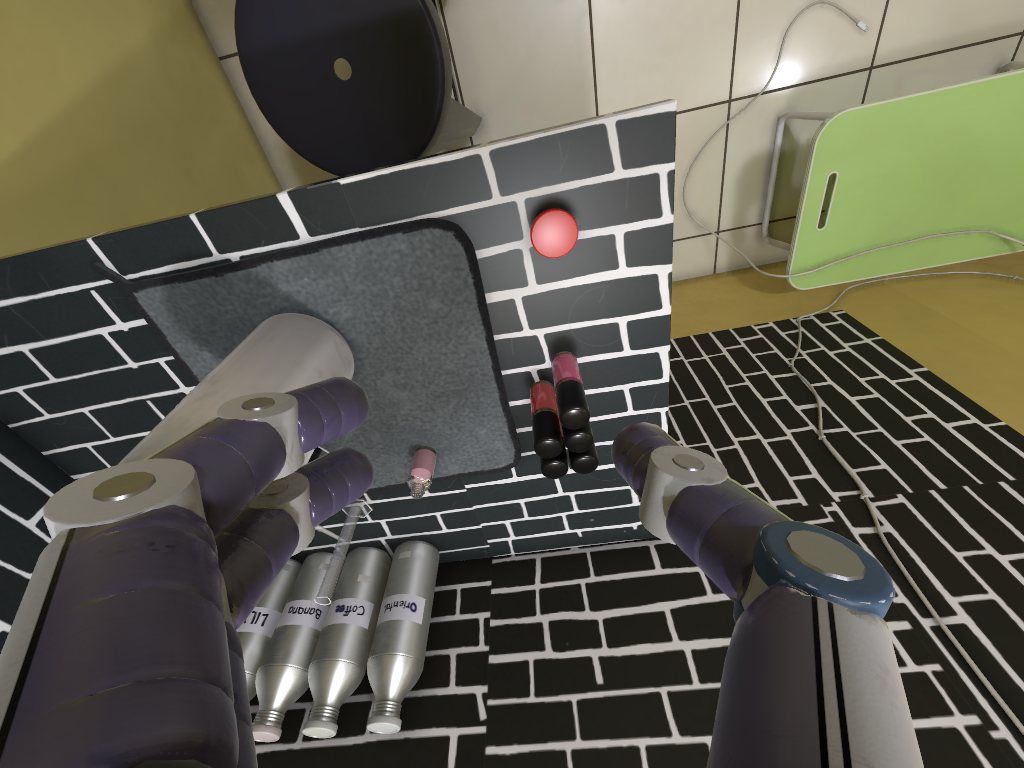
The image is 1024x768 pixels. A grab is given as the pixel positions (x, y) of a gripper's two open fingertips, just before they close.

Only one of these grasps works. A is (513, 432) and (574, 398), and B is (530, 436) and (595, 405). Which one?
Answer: B

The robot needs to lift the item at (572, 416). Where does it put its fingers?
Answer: [[521, 430], [600, 415]]

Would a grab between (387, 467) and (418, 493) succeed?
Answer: No

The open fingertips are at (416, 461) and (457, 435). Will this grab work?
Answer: No

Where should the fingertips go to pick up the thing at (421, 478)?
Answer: [[403, 457], [437, 483]]

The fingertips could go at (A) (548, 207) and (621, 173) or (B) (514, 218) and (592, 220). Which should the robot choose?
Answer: B

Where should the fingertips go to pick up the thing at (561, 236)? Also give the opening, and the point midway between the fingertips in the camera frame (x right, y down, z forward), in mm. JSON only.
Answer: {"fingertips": [[517, 240], [587, 214]], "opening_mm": 58, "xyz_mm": [32, -125, 333]}

